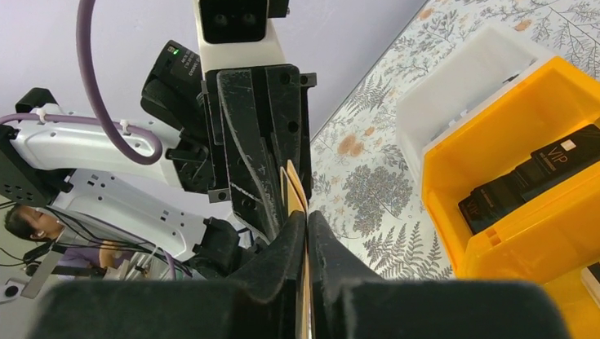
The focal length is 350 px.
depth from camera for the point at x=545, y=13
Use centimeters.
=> It's roughly 43.7cm from the lens.
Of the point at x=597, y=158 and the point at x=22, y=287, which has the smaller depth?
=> The closer one is the point at x=597, y=158.
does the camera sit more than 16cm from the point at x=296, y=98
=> Yes
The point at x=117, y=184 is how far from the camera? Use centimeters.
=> 48.8cm.
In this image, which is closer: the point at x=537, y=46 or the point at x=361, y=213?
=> That would be the point at x=537, y=46.
